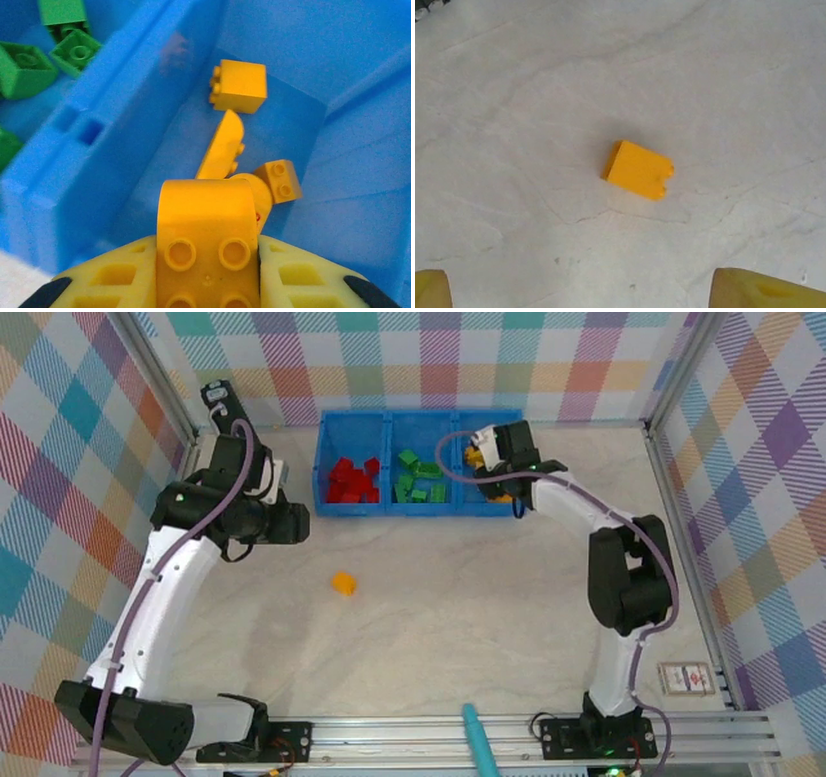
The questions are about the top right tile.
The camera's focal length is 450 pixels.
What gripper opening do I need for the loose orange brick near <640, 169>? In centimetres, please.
Approx. 4.3cm.
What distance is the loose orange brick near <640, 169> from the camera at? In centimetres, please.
Approx. 31.4cm.
